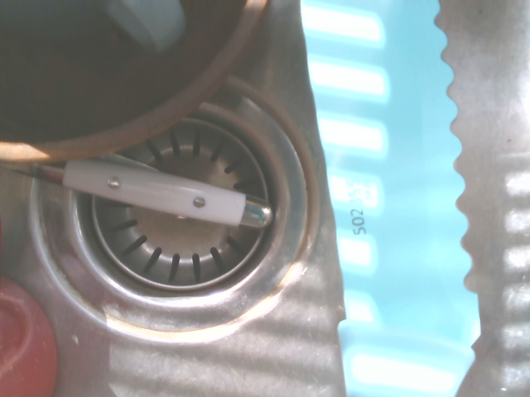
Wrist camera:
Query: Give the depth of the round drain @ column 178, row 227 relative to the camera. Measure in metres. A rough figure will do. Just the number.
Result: 0.22
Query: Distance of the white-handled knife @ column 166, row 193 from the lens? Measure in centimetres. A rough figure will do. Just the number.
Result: 20
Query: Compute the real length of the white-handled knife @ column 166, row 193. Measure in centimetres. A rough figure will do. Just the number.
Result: 8
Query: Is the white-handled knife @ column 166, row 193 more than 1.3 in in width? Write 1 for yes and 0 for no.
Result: 0
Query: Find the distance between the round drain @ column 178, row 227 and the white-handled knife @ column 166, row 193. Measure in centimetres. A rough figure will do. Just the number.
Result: 2
